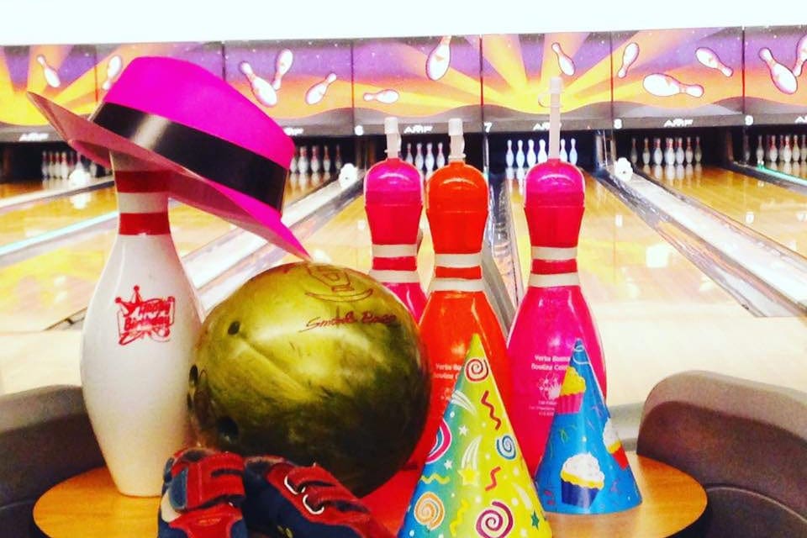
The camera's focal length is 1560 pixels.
Distance of the orange bowling pin located at (458, 280) from the lens?
(A) 48 centimeters
(B) 157 centimeters
(C) 26 centimeters
(D) 87 centimeters
(B) 157 centimeters
What is the distance between the blue party hat with cupcake located at (584, 450) and the pink fedora hat located at (190, 140), measured point to point?
(A) 25 centimeters
(B) 188 centimeters
(C) 95 centimeters
(D) 48 centimeters
(D) 48 centimeters
Say how far the white bowling pin located at (139, 338) is from the orange bowling pin located at (458, 280).
(A) 32 centimeters
(B) 21 centimeters
(C) 77 centimeters
(D) 50 centimeters
(A) 32 centimeters
Is the surface at (736, 441) nearer than 70 centimeters to the camera or not?
(A) No
(B) Yes
(A) No
